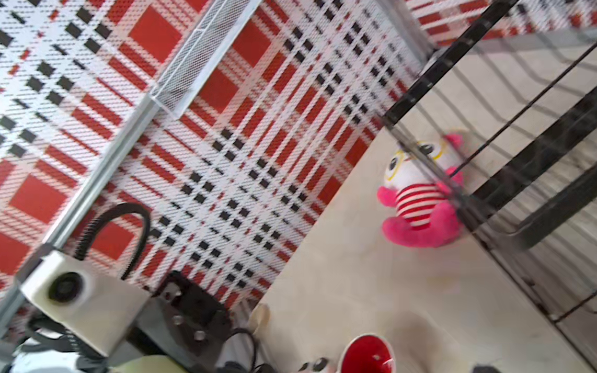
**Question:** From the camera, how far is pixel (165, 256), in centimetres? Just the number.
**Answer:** 77.0

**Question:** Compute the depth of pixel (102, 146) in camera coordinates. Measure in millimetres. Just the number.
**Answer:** 678

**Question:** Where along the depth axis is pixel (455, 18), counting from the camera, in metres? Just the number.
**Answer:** 0.782

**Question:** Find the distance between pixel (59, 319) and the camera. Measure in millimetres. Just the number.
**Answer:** 227

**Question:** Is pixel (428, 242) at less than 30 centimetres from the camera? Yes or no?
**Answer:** no

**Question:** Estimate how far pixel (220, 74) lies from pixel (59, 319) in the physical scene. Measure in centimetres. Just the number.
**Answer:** 58.9

